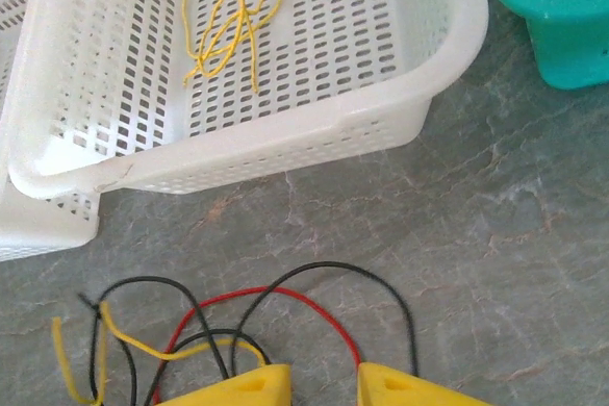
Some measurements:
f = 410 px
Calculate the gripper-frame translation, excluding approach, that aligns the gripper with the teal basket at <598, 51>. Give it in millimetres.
right by 127; up by 65
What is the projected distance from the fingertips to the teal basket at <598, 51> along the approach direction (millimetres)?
136
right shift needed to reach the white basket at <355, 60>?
Yes.
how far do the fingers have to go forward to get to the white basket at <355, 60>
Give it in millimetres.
244
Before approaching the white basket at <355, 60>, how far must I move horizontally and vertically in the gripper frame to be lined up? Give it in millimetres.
right by 22; up by 54
